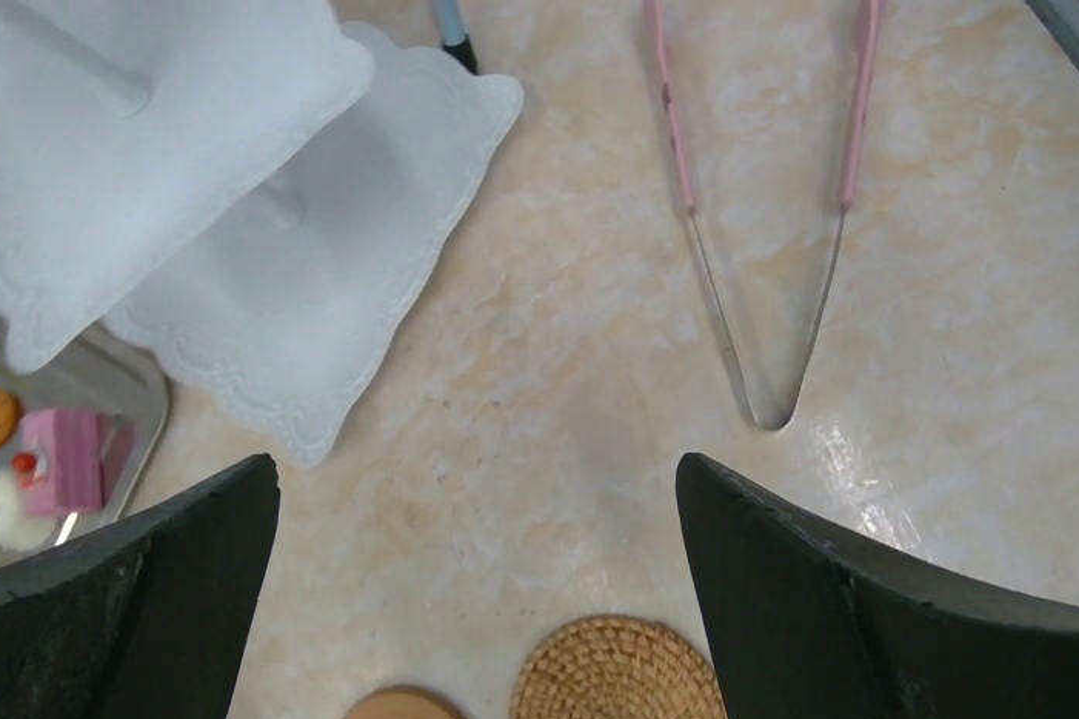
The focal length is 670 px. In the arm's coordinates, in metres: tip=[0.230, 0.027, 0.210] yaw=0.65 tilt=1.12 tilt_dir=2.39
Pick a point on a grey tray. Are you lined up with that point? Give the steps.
Grey tray: at (102, 377)
Going straight down, the gripper lands at: (616, 497)
Offset right in the picture ≈ -0.343 m
Offset up in the picture ≈ 0.082 m
Picture right, in the arm's axes = (cos(yaw), sin(yaw)) = (cos(0.65), sin(0.65)) = (0.796, 0.605)
Picture up, in the arm's axes = (-sin(yaw), cos(yaw)) = (-0.605, 0.796)
Move = offset right × picture right + offset up × picture up = -0.343 × (0.796, 0.605) + 0.082 × (-0.605, 0.796) = (-0.323, -0.142) m
New position = tip + move = (0.230, 0.027) + (-0.323, -0.142) = (-0.093, -0.115) m
Distance to move = √((-0.323)² + (-0.142)²) = 0.353 m
Lined up (within 0.02 m)? 0.353 ≥ 0.02, so no
